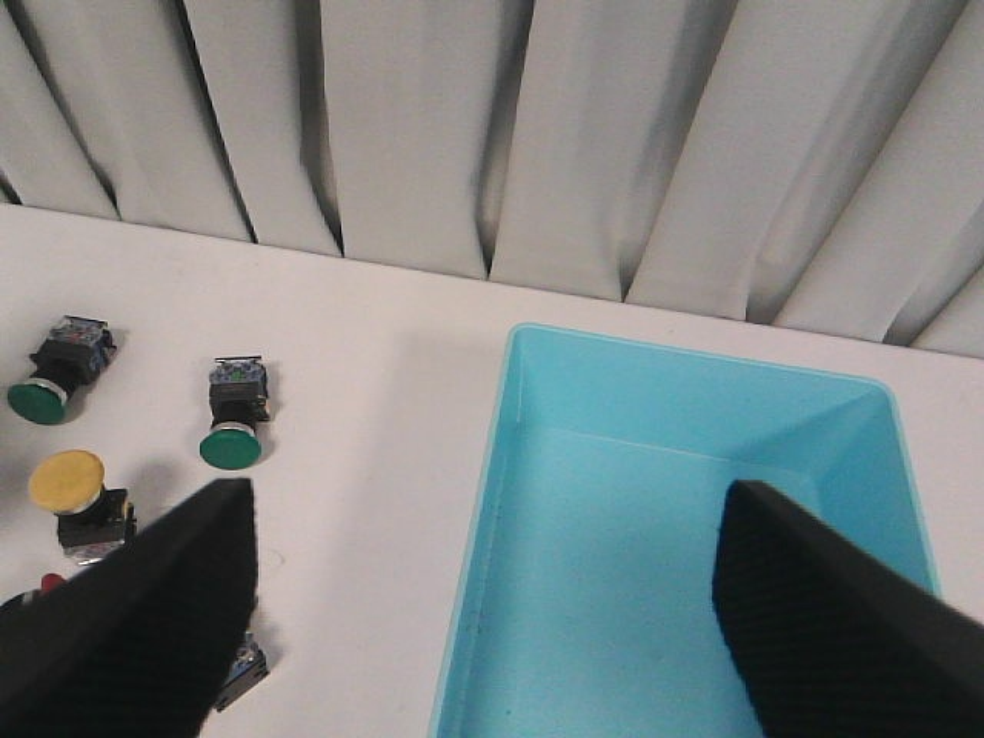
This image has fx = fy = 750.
**Question:** Looking at the image, how far left or right of the fingertips is the box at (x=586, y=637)?
**Answer:** 5.7 centimeters to the right.

**Question:** Operator here: in the gripper camera, should I jog up or down to aim at the box?
**Answer:** Down.

**Question:** Range to the box?
**Answer:** About 45.5 centimeters.

